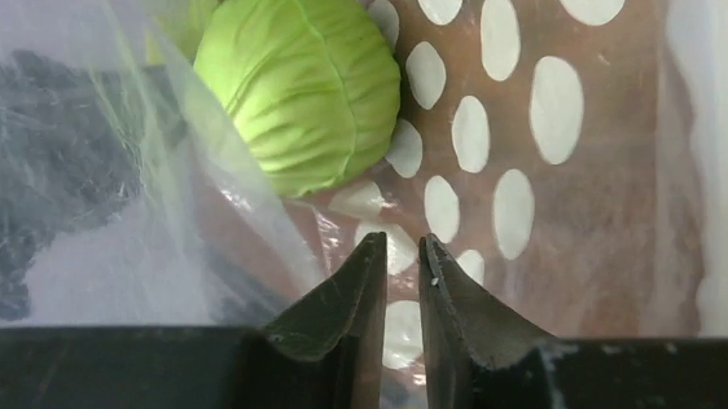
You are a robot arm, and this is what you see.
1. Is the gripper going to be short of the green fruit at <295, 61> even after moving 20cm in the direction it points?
No.
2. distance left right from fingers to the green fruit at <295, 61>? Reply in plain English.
Probably 4.2cm left.
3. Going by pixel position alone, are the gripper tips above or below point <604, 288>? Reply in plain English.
In the shot, the gripper tips are above point <604, 288>.
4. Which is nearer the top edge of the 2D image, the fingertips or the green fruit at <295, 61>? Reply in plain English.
The green fruit at <295, 61> is nearer the top of the 2D image than the fingertips.
